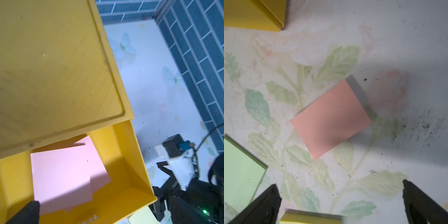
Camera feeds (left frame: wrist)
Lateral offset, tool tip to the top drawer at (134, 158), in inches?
Should be 1.7 in to the right.
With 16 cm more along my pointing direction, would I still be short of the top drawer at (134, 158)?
nope
